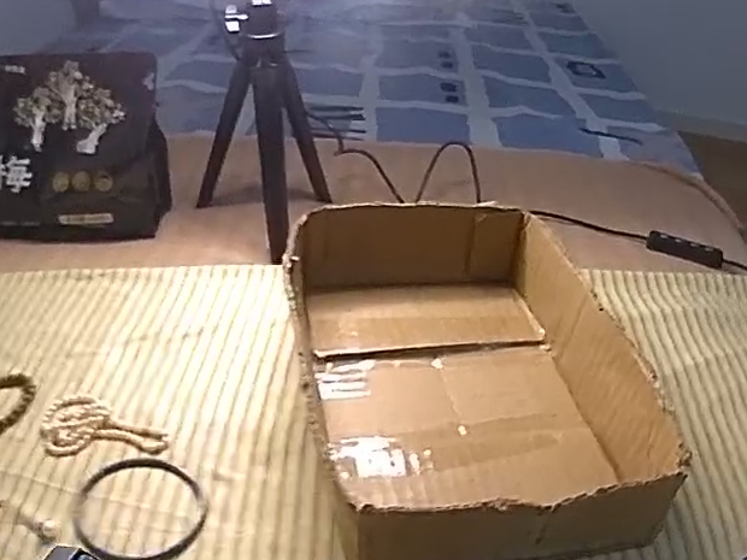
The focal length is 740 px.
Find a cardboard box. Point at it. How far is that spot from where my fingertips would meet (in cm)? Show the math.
Where the fingertips would meet: at (426, 541), depth: about 12.9 cm
Cardboard box: at (493, 425), depth: about 42.8 cm
Ahead = object depth - fingertip depth = 42.8 - 12.9 = 29.9 cm
Right of the fingertips: about 4.1 cm
Down from the fingertips: about 1.5 cm
Distance = sqrt(ahead^2 + right^2 + down^2) = sqrt(29.9^2 + 4.1^2 + 1.5^2) = 30.2 cm
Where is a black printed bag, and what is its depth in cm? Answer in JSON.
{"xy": [45, 142], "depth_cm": 53.9}
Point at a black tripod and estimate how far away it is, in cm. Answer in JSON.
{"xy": [265, 71], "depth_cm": 52.8}
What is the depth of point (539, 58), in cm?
117.5
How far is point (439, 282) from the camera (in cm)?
54.2
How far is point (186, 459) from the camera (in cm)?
39.2
